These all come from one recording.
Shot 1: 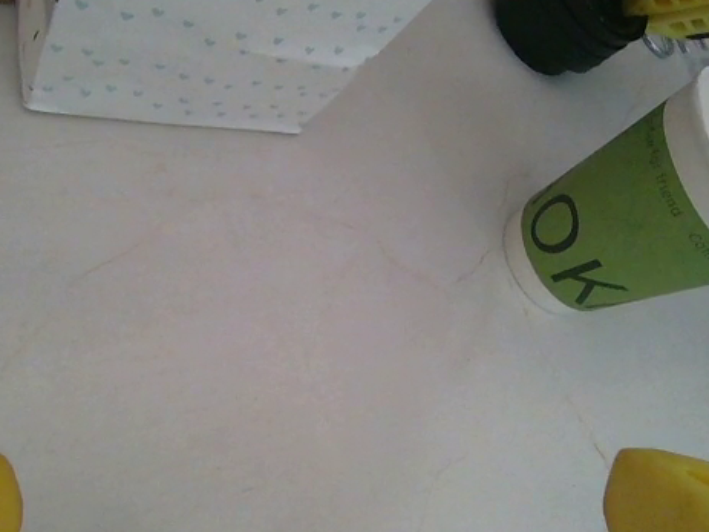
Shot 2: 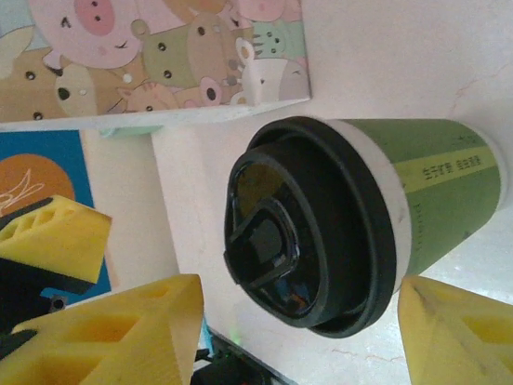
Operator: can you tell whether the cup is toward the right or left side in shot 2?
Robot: right
